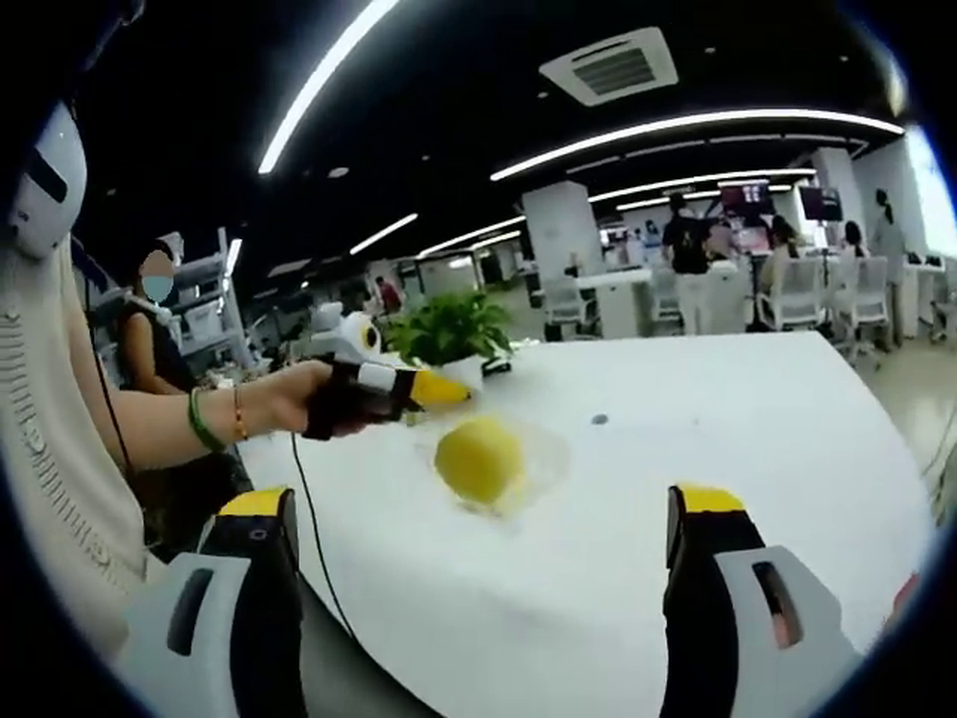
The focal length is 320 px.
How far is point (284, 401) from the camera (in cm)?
27.5
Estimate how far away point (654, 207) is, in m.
5.25
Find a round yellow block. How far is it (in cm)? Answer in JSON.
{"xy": [480, 459], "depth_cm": 26.0}
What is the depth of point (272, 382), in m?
0.27
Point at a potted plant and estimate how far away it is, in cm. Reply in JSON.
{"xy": [456, 332], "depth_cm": 87.6}
